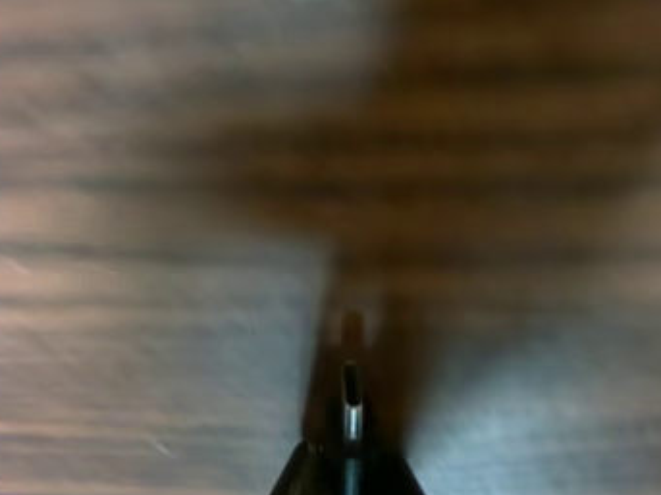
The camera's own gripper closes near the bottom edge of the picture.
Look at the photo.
Input: How far left or right should I steer the arm to line up with the charger at [351, 397]? Use a full sentence.
Output: With respect to the gripper tips, the lateral displacement of the charger at [351, 397] is 0.2 cm to the left.
Input: To point directly at the charger at [351, 397], which way does the arm need to shift in the wrist camera view, upward or downward? Use a full sentence.
Output: Going by the hand-eye camera, the hand must shift toward the charger at [351, 397] up.
